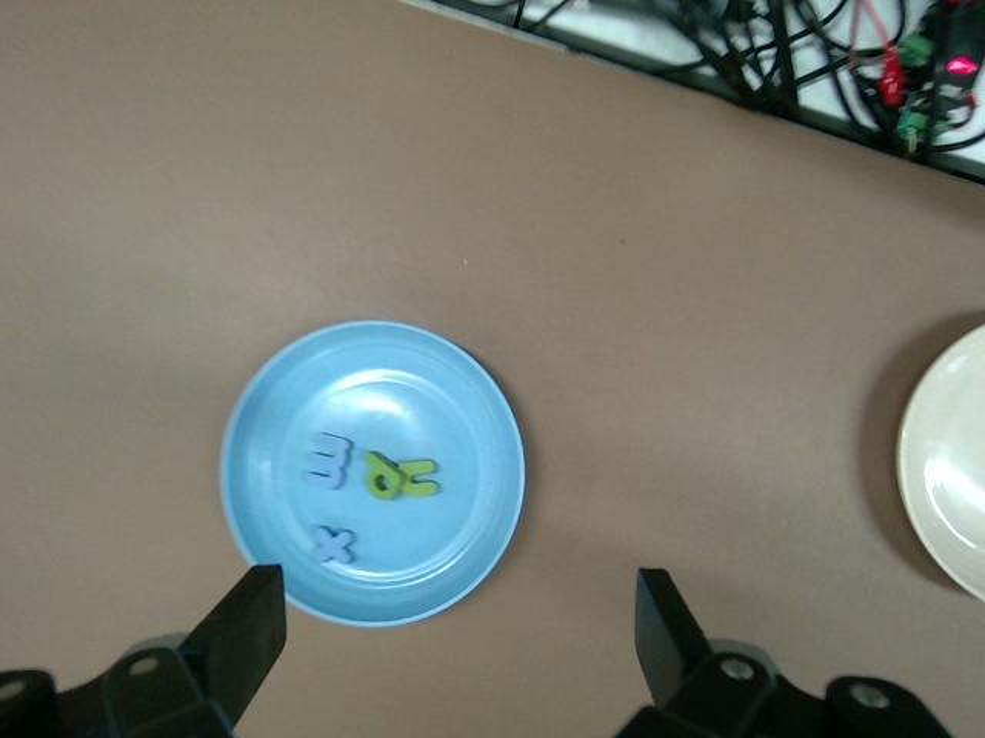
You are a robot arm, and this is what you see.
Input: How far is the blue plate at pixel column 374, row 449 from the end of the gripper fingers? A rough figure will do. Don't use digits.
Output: Twenty-five centimetres
